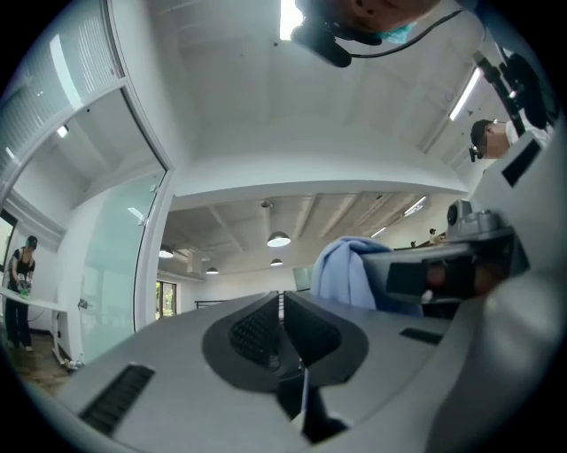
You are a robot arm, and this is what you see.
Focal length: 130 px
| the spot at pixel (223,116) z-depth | 167.1 centimetres |
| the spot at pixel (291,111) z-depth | 183.1 centimetres |
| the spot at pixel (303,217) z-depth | 511.3 centimetres |
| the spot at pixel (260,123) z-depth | 185.9 centimetres |
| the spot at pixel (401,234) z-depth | 554.5 centimetres |
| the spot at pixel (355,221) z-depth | 598.2 centimetres |
